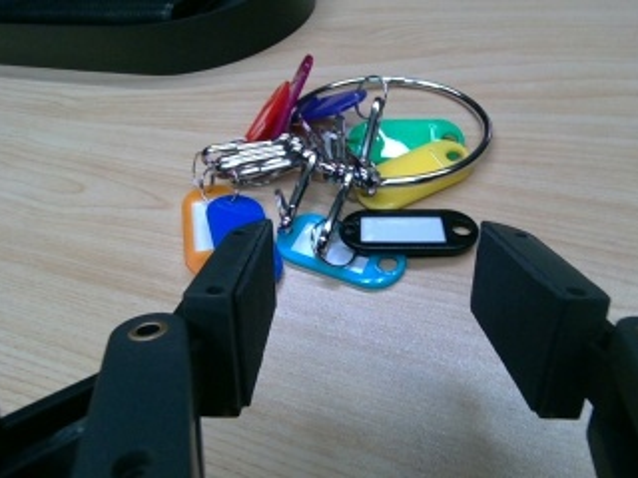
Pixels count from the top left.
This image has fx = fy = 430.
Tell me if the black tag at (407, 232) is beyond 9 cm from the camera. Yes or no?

Yes

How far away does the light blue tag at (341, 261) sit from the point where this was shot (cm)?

14.6 cm

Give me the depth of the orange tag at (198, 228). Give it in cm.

16.5 cm

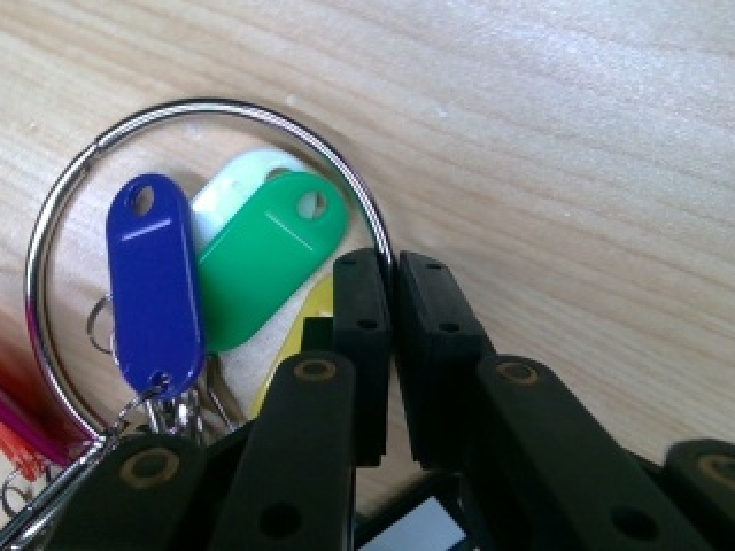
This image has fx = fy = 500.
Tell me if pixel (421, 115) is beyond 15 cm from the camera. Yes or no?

No

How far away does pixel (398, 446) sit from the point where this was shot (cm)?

11.2 cm

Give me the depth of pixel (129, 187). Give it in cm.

10.7 cm

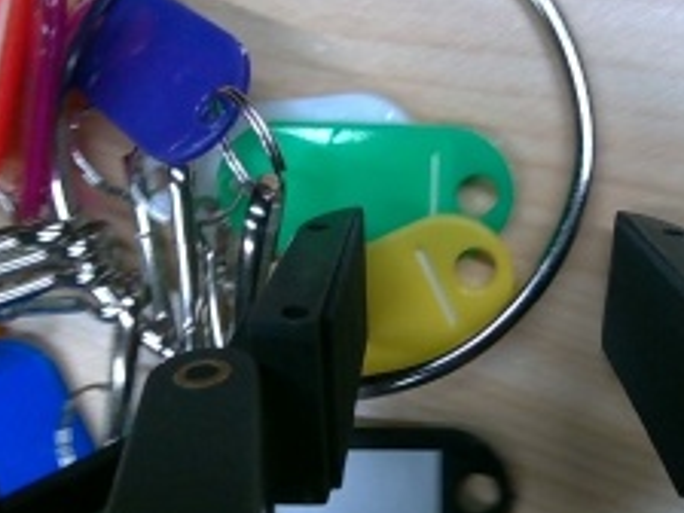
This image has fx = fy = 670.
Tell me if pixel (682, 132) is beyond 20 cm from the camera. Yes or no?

No

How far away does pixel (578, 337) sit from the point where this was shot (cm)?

10.8 cm

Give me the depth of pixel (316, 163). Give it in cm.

10.8 cm

